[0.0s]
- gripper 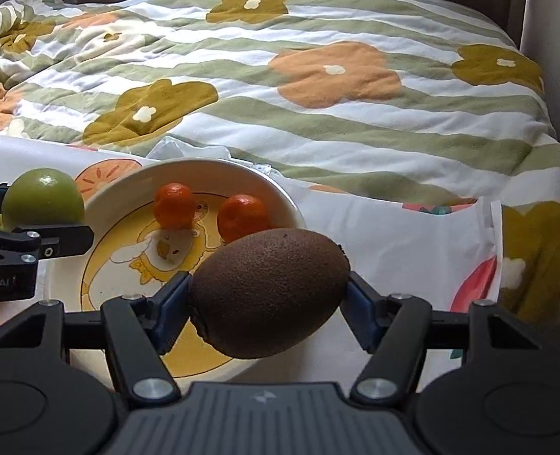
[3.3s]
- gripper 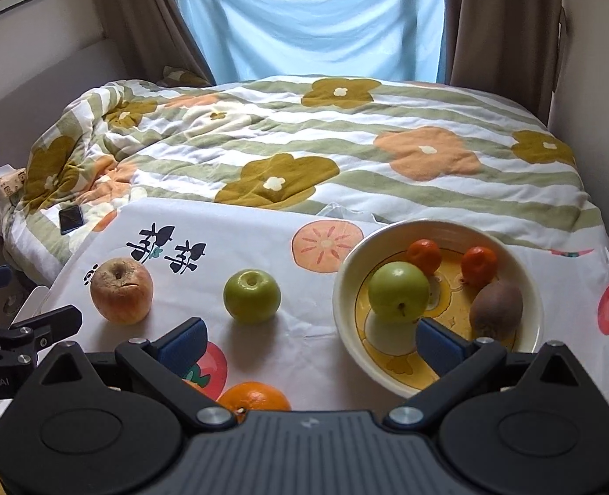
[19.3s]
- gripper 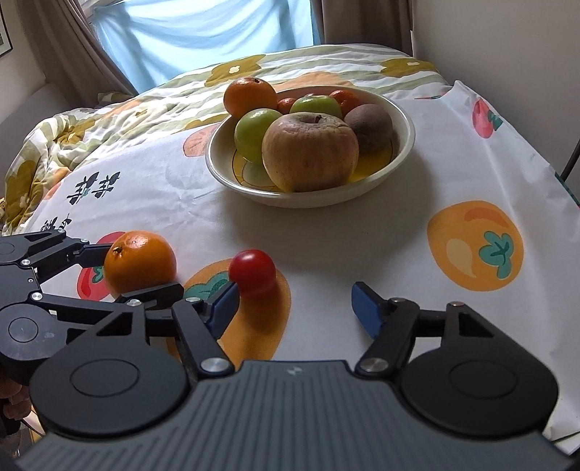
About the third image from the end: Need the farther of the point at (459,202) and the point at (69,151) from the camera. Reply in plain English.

The point at (459,202) is the farther one.

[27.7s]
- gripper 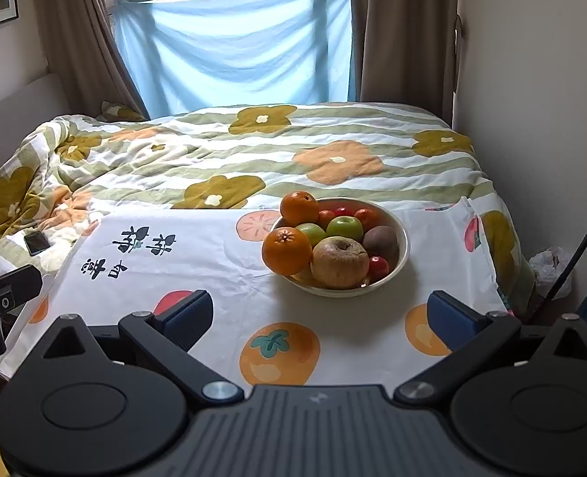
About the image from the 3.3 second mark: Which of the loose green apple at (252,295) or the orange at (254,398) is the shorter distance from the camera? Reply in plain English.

The orange, by the look of it.

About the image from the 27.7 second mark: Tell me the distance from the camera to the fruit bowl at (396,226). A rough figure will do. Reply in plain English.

It's roughly 485 mm from the lens.

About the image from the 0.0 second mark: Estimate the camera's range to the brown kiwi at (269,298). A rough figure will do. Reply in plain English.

Around 118 mm.

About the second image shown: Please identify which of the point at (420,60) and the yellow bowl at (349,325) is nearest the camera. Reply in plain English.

Looks like the yellow bowl at (349,325).

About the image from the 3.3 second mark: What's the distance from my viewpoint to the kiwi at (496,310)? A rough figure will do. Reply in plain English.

It's roughly 248 mm from the lens.

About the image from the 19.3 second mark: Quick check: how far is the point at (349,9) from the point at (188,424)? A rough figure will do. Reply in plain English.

About 1555 mm apart.

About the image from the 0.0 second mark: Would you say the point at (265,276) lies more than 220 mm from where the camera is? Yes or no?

No.

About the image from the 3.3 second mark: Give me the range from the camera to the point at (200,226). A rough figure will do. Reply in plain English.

Estimated at 423 mm.

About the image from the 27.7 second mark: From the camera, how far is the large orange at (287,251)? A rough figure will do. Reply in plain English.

The depth is 405 mm.

